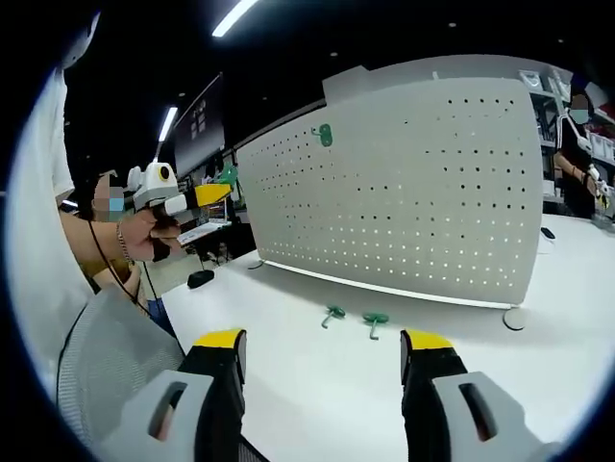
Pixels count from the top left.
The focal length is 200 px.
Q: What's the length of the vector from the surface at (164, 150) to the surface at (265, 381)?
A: approx 5265 millimetres
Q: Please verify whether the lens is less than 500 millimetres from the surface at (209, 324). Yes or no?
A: Yes
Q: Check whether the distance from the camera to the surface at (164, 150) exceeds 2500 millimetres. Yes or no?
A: Yes
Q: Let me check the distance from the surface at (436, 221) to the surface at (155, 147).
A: Close to 5079 millimetres.
